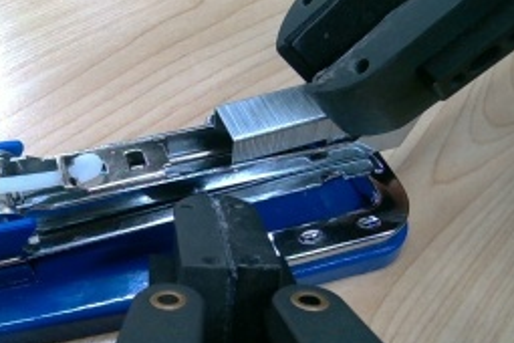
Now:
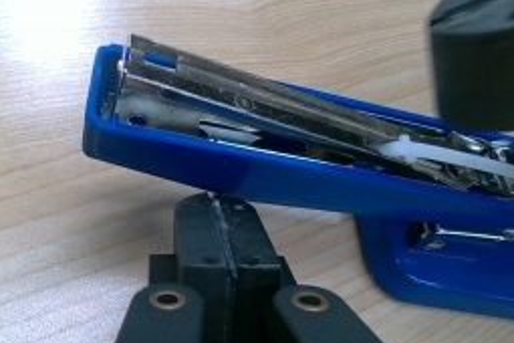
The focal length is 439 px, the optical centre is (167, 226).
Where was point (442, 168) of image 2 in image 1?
out of view
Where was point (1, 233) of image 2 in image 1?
out of view
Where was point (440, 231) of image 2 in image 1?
out of view
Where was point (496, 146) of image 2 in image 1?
out of view
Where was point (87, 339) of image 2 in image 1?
out of view
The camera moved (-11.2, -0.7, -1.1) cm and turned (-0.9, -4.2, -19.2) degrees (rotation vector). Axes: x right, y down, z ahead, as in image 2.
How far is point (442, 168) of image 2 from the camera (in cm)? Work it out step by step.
Same point in image 1: out of view, so can't triangulate
Depth by eye ≈ 10.4 cm
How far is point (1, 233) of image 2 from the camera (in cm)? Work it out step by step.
Same point in image 1: out of view, so can't triangulate
Depth by eye ≈ 11.0 cm
